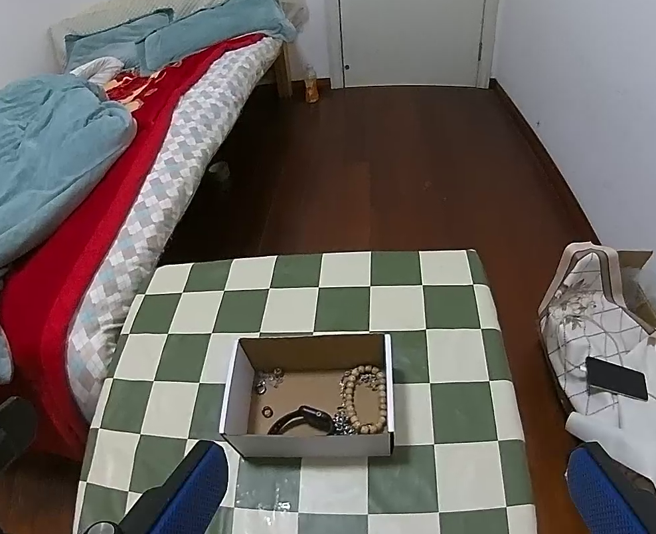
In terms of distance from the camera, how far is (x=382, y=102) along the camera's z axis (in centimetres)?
211.7

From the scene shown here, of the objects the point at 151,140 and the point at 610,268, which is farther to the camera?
the point at 151,140

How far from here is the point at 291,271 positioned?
633mm

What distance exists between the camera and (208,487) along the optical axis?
95mm

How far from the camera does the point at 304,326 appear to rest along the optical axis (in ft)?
1.826

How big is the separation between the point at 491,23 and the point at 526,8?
1.433 ft

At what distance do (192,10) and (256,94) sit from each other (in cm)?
69.5

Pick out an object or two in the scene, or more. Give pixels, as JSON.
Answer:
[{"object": "bed", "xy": [34, 208]}]

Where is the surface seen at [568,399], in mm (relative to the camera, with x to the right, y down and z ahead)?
(494, 266, 711)

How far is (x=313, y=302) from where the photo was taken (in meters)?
0.585

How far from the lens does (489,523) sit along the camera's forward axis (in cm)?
34.1

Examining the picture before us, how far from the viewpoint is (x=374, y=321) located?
1.798ft

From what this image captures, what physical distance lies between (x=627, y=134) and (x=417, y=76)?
1.548 metres

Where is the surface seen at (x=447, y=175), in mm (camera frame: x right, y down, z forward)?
(460, -374, 1559)

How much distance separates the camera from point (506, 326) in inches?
40.49

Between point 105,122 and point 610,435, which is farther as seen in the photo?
point 105,122

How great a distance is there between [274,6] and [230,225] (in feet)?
3.883

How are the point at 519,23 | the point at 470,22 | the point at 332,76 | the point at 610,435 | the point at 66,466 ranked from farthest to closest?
1. the point at 332,76
2. the point at 470,22
3. the point at 519,23
4. the point at 66,466
5. the point at 610,435
